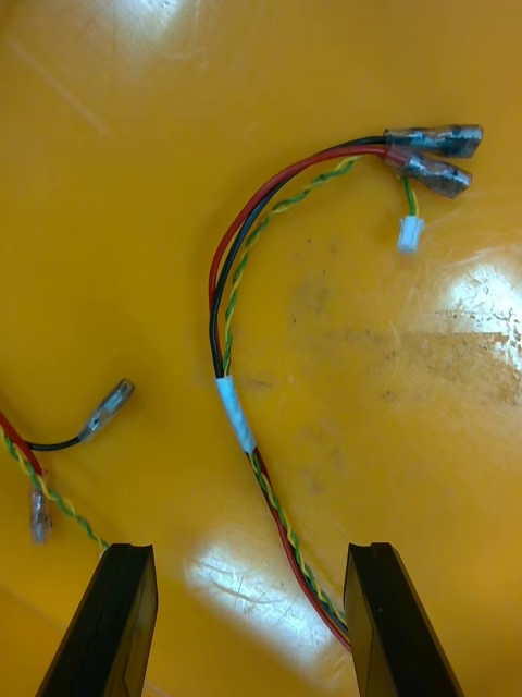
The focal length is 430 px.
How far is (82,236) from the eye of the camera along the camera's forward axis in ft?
0.359

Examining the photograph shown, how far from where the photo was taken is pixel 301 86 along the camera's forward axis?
102mm

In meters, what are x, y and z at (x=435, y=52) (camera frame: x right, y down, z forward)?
(0.044, -0.070, 0.101)

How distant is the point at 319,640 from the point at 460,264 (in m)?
0.131

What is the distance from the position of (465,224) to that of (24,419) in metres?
0.132

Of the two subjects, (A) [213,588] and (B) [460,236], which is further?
(A) [213,588]

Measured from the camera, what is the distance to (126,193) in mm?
107

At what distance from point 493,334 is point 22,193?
5.13 inches

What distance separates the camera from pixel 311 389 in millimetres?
122

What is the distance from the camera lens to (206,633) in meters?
0.144

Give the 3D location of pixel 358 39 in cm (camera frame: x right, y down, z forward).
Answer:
(2.5, -7.2, 9.9)

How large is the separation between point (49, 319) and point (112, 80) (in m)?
0.061

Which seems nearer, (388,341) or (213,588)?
(388,341)

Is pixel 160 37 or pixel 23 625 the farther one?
pixel 23 625

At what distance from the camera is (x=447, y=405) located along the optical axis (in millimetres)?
124

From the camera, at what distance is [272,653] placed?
14.7 cm

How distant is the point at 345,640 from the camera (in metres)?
0.144

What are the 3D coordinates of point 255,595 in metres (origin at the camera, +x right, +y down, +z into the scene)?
(0.001, 0.081, 0.140)

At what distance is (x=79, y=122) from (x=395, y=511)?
139mm

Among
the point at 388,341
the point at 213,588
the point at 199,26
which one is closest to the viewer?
the point at 199,26

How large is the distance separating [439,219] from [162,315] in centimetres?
7.7

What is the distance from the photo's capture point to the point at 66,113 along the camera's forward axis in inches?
4.01

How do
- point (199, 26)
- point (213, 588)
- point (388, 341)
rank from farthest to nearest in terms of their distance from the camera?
point (213, 588)
point (388, 341)
point (199, 26)
